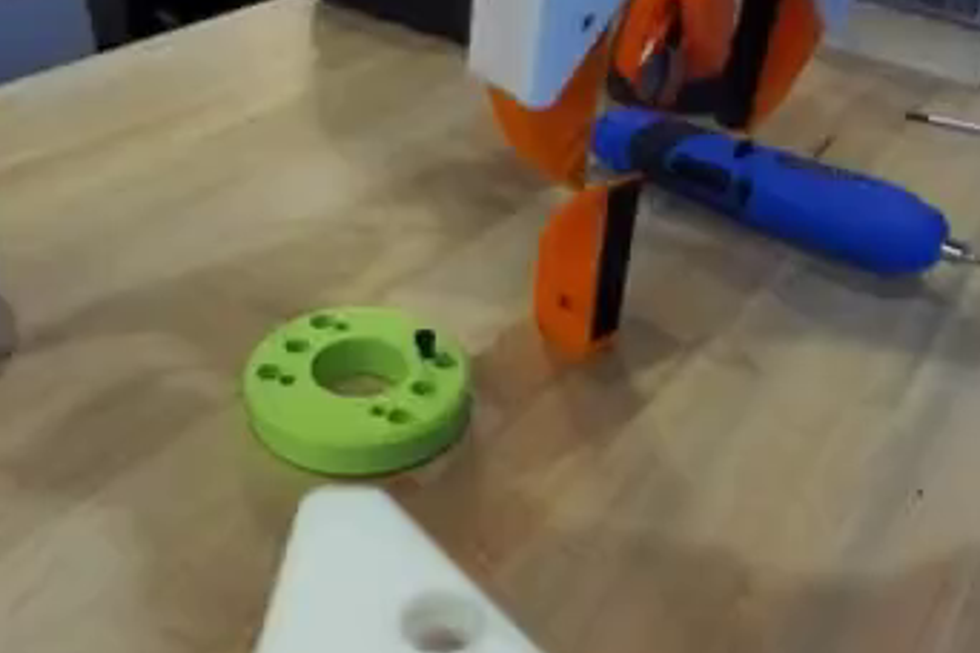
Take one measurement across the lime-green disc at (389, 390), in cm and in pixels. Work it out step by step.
True size ≈ 8.5 cm
Edge pixels: (245, 390), (468, 390)
Size in the image = 468 - 245 = 223 px
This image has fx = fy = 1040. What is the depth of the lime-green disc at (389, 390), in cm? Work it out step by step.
Depth = focal length × true size / size in the image = 1040 × 8.5 / 223 = 39.6 cm
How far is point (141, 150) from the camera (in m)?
0.580
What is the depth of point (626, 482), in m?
0.412
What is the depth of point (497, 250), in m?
0.539
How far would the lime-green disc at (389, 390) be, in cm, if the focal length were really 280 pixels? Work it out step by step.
Depth = focal length × true size / size in the image = 280 × 8.5 / 223 = 10.7 cm
